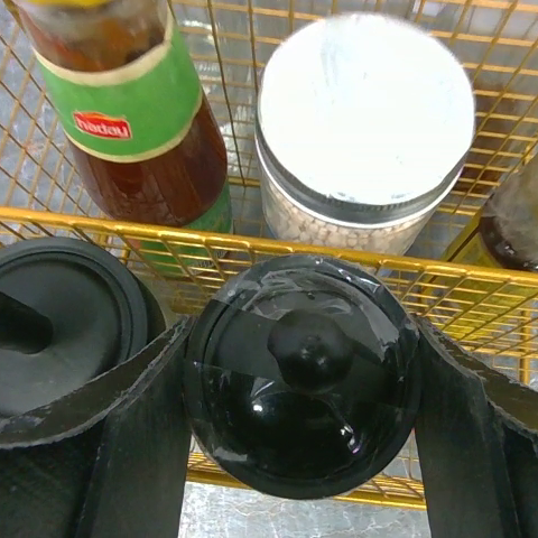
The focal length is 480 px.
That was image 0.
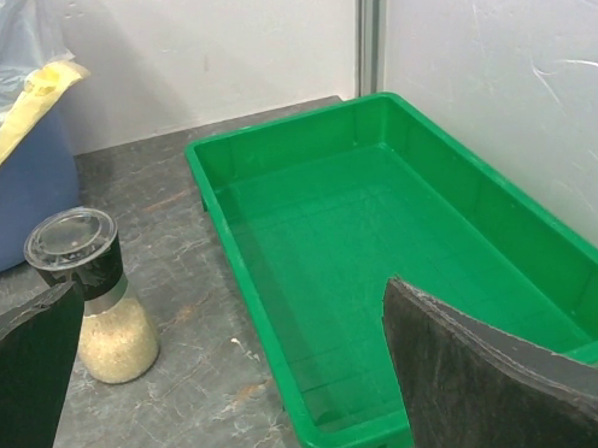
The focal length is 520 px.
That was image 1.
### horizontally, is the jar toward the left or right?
left

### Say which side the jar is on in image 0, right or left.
right

